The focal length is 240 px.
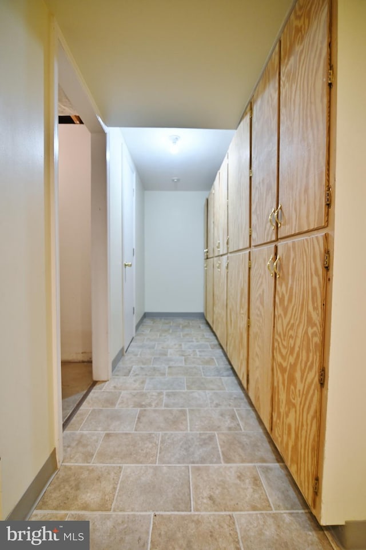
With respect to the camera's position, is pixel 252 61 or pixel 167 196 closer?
pixel 252 61

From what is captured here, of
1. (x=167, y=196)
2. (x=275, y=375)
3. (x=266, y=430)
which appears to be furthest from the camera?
(x=167, y=196)

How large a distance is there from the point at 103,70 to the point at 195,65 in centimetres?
54

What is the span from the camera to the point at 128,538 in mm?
863

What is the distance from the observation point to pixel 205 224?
4.34m

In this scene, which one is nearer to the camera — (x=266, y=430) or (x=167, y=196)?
(x=266, y=430)

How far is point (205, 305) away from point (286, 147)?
11.5 ft

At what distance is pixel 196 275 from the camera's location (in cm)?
494

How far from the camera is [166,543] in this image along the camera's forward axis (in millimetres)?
848

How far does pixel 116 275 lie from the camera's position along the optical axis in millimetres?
2408

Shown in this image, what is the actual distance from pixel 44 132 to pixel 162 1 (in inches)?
30.0

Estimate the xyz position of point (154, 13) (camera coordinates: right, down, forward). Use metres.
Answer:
(-0.13, -1.18, 1.08)

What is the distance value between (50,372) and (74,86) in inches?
64.5

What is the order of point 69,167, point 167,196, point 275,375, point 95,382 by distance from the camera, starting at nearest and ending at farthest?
point 275,375, point 95,382, point 69,167, point 167,196

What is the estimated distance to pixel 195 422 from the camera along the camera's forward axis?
1.53 metres

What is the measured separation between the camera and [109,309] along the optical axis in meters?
2.09

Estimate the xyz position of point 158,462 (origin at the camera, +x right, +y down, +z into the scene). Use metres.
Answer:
(-0.13, 0.96, 1.21)

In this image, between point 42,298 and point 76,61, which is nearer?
point 42,298

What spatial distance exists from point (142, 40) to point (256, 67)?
66cm

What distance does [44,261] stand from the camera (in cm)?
109

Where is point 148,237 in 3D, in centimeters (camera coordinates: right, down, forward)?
(-71, -77, 489)

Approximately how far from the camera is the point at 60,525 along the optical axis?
2.81 feet

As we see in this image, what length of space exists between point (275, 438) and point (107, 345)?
4.79ft
